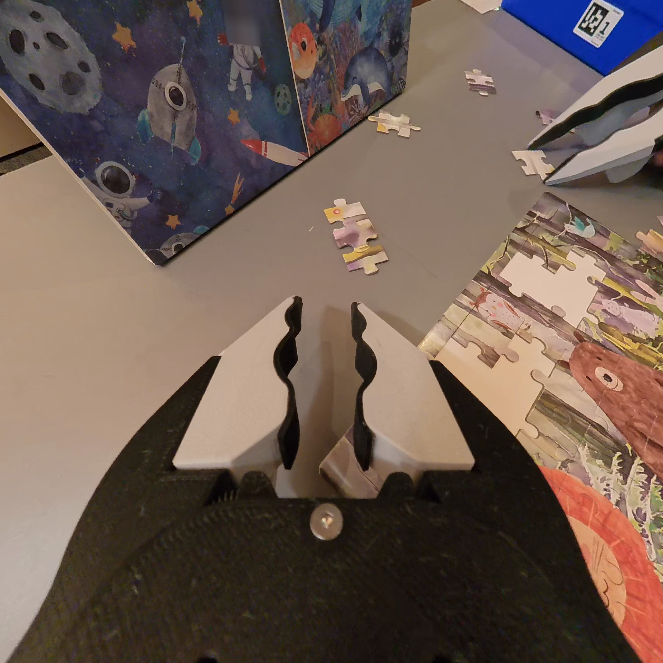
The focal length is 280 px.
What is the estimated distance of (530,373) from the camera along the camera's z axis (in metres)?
0.179

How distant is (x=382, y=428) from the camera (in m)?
0.072

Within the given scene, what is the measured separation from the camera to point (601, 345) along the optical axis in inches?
7.57

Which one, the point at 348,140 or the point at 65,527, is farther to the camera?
the point at 348,140

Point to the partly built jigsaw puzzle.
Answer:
(609,394)

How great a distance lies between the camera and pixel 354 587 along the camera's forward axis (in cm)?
4.3

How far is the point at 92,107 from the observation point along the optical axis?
0.124 meters

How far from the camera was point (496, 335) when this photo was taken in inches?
7.38

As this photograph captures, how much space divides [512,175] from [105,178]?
0.308 m

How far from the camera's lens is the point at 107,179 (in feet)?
0.457

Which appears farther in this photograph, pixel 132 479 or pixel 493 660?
pixel 132 479

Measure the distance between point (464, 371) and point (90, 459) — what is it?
0.687 feet

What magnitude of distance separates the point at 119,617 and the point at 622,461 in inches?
9.33

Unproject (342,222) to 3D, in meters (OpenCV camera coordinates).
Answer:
(0.009, -0.083, 0.213)

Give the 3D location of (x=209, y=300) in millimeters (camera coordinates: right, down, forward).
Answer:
(-78, -20, 177)

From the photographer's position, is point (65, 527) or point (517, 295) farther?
point (517, 295)

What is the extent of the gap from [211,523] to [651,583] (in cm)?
22.3

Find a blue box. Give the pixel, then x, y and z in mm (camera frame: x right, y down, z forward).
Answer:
[538,21], at (274, -410, 368)

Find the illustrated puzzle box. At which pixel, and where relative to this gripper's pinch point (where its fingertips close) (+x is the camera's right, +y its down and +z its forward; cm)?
(143, 107), offset (-9.3, -9.6, -1.5)

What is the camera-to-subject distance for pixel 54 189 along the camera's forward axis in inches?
7.74
